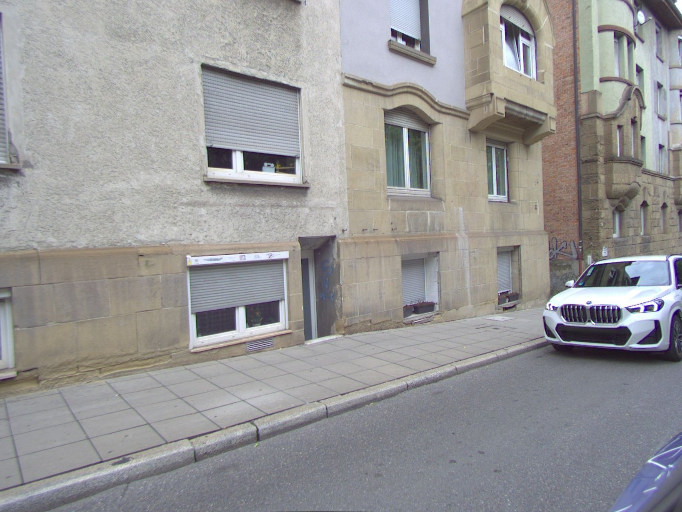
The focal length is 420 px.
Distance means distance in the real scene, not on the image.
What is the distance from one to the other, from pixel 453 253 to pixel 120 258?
753 cm

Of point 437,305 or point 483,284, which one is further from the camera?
point 483,284

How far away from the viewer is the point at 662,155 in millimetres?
23957

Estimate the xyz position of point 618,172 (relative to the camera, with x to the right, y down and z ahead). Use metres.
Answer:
(11.23, -3.26, 17.65)

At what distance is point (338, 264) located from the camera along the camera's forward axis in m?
8.04

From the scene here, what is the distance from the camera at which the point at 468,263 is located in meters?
10.9

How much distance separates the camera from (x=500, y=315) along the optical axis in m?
11.1

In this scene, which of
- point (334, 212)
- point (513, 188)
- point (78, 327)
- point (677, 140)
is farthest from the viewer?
point (677, 140)

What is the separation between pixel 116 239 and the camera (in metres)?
5.40

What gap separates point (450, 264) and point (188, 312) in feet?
21.4

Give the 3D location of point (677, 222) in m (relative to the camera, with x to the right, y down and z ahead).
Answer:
(19.71, -1.86, 25.75)

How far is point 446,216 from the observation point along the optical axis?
10.4 meters

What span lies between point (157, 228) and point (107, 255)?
0.76 metres

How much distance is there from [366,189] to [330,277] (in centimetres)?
186

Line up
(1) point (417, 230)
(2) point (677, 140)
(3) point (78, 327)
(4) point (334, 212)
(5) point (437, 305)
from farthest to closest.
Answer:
(2) point (677, 140)
(5) point (437, 305)
(1) point (417, 230)
(4) point (334, 212)
(3) point (78, 327)

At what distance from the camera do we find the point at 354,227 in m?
8.33

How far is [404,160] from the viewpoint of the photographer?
9.79 m

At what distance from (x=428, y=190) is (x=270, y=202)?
4.77m

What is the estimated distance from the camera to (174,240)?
5.90m

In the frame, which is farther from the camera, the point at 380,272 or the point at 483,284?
the point at 483,284

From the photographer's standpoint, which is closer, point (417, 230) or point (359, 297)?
point (359, 297)

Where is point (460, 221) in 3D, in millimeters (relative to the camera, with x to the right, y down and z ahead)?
(3006, -830, 10789)

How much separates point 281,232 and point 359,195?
2.03 metres
